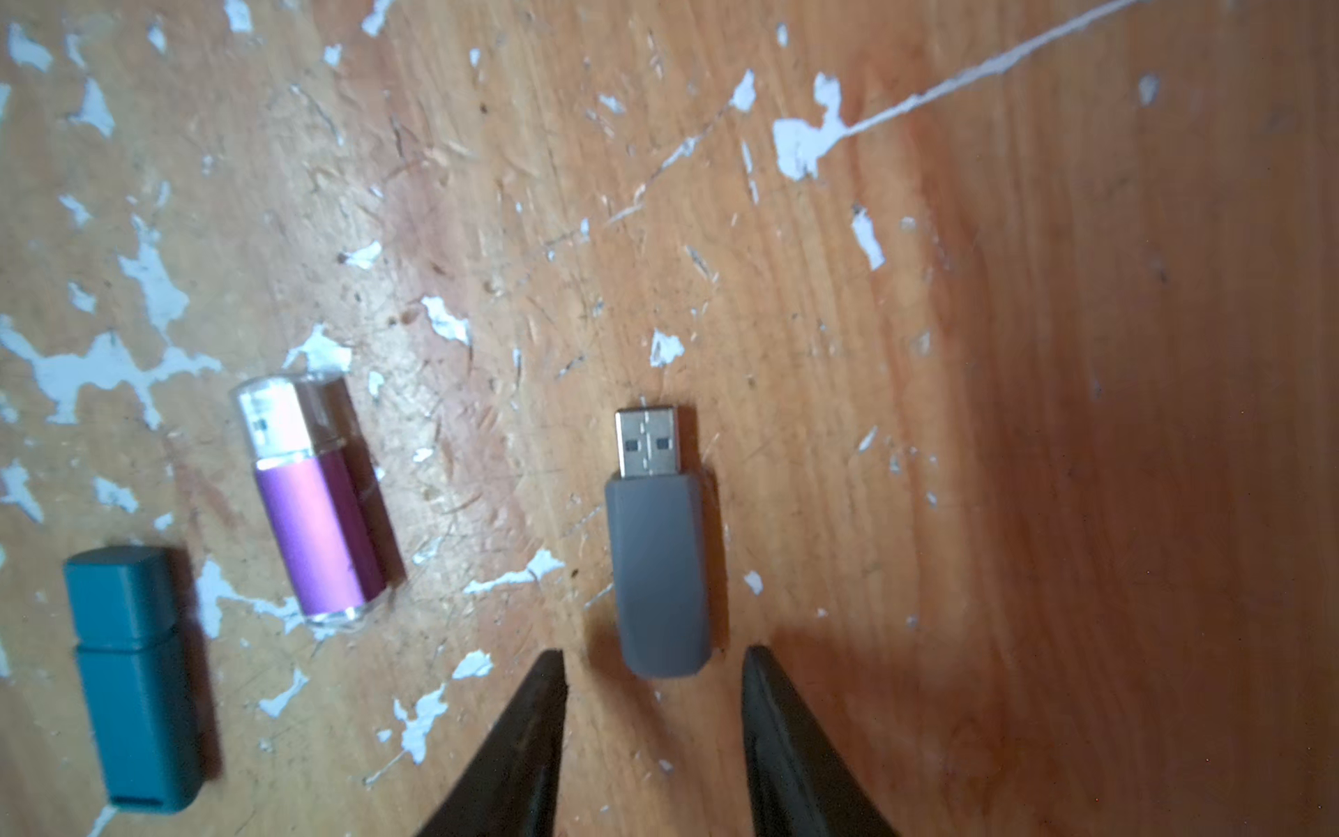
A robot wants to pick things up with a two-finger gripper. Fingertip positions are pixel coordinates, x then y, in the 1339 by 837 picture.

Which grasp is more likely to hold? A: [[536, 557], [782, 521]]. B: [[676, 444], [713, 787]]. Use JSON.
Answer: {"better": "A", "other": "finger_hits_object"}

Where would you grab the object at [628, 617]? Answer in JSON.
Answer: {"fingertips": [[647, 341], [670, 714]]}

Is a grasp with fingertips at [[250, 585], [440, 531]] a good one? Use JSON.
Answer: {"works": true}

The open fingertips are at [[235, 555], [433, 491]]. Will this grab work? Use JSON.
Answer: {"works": true}

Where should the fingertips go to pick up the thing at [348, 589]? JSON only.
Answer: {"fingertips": [[242, 520], [402, 467]]}

